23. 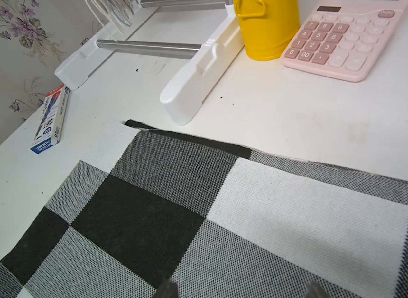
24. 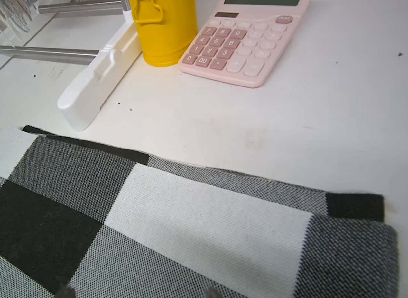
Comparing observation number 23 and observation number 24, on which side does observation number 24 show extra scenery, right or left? right
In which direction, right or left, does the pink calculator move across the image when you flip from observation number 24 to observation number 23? right
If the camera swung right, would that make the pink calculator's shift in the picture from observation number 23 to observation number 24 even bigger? yes
